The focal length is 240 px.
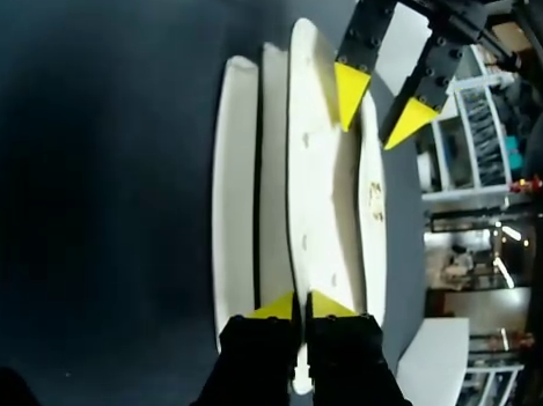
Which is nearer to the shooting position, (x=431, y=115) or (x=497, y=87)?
(x=431, y=115)

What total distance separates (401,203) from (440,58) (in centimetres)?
34.8

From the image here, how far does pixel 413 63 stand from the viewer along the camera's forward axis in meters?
0.354

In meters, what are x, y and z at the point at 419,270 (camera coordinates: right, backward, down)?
(0.363, -0.514, 0.171)

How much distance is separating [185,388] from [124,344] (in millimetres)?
44

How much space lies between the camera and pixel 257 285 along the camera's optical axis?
141 millimetres

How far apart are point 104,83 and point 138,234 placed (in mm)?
75

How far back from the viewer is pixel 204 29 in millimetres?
132

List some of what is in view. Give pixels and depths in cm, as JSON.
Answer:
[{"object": "bag", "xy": [317, 184], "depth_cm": 11.9}]

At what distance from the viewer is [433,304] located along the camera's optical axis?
307.0cm

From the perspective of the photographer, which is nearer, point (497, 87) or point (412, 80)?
point (412, 80)

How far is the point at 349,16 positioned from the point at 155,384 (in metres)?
0.555

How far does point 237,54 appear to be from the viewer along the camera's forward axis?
0.504ft

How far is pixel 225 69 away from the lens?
14.4cm

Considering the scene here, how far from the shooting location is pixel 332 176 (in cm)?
12.9

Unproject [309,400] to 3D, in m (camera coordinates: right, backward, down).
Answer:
(0.029, -0.171, 0.183)

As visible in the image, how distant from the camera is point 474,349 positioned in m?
1.647
